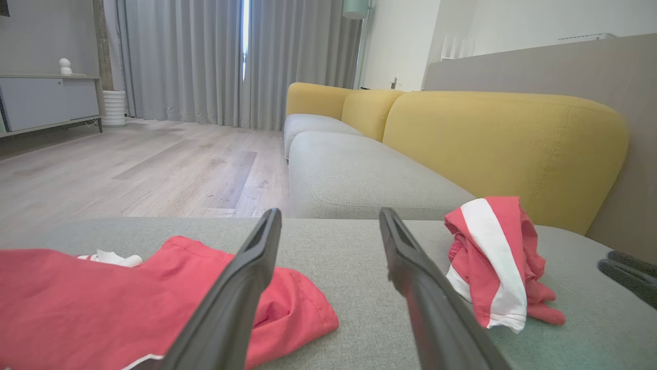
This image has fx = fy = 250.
- Distance of point 158,165 from the lens?
- Point 158,165 is at a depth of 64.9in.
- Estimate depth: the yellow backrest near 493,134.
- In camera coordinates, the yellow backrest near 493,134 has a depth of 31.8in.
- Point 261,106 or point 539,22: which one is farther away from the camera?
- Between point 539,22 and point 261,106, the one that lies farther from the camera is point 261,106.
- Camera-to-point 518,321 range?
- Point 518,321 appears at a camera distance of 8.4in.
- What's the spatial distance between the yellow backrest near 493,134 and point 539,22?
- Going straight from the yellow backrest near 493,134 to point 539,22 covers 38.2in.
